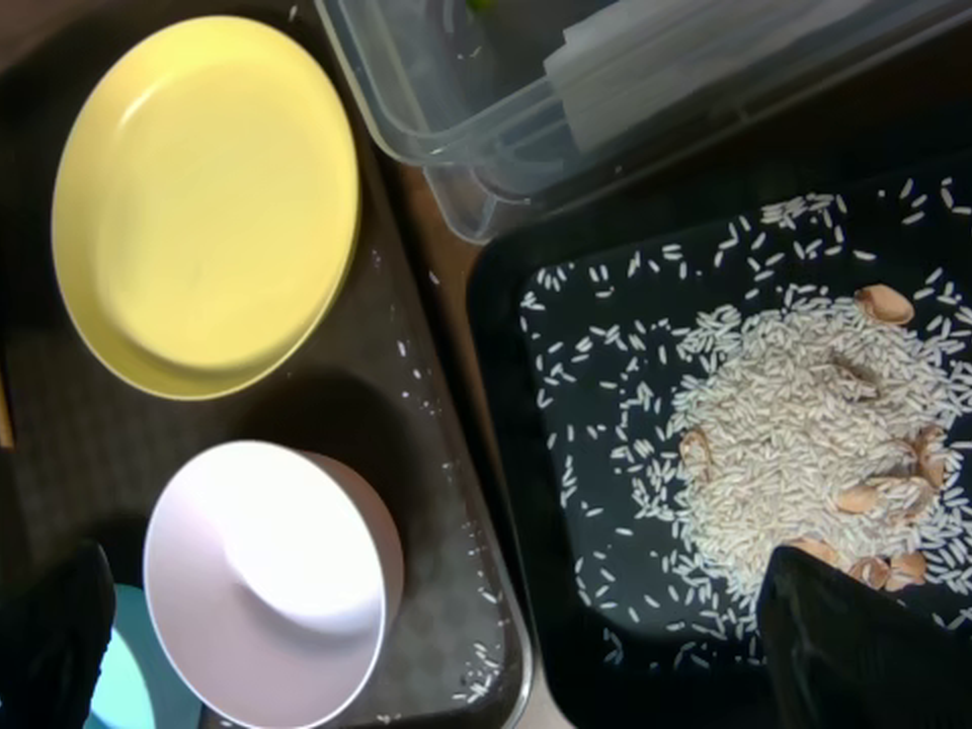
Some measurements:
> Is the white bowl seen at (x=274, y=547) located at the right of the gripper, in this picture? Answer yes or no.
no
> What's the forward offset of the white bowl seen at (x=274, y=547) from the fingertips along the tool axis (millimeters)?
Along the gripper's pointing direction, the white bowl seen at (x=274, y=547) lies ahead of the fingertips by 175 mm.
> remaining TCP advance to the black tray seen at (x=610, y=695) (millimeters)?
Along where the gripper points, the separation between its tips and the black tray seen at (x=610, y=695) is 106 mm.
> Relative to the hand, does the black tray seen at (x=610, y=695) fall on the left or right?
To grasp the black tray seen at (x=610, y=695), the jaws have to slide right.
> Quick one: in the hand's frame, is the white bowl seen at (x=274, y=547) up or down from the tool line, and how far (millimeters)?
For the arm to point straight at the white bowl seen at (x=274, y=547), its up/down shift in the gripper frame is 139 mm down.
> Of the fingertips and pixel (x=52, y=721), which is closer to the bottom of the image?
Pixel (x=52, y=721) is nearer the bottom of the image than the fingertips.
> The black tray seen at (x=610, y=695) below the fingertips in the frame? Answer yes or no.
Yes.
